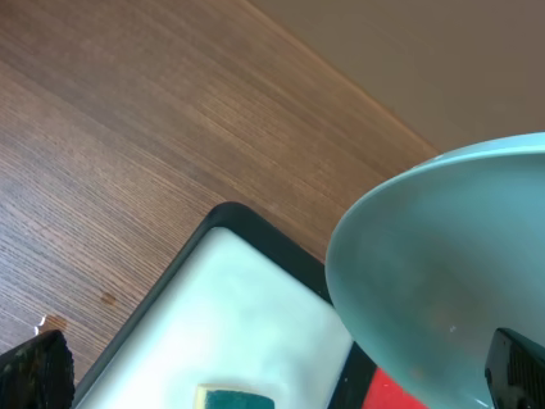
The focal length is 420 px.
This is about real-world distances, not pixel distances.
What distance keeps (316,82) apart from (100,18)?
246 mm

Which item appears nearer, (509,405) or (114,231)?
(509,405)

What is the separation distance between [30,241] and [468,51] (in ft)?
1.49

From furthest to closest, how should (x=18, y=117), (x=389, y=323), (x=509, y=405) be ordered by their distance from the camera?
(x=18, y=117), (x=389, y=323), (x=509, y=405)

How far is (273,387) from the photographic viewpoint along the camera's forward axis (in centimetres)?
33.7

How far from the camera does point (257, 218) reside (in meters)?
0.39

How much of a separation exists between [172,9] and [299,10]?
149 mm

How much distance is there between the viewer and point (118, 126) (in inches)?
14.96

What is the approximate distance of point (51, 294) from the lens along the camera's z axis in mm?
304

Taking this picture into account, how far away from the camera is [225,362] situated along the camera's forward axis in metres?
0.33

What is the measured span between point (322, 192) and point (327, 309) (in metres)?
0.12

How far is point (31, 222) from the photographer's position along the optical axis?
0.32 metres

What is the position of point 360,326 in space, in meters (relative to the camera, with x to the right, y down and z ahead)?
(0.042, 0.058, 0.197)

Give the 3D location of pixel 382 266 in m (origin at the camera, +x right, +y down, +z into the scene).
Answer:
(0.046, 0.026, 0.173)

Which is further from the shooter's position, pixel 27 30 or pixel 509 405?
pixel 27 30

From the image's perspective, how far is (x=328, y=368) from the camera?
36.1 centimetres

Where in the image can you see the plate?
(536, 255)

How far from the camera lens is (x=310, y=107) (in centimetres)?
48.7
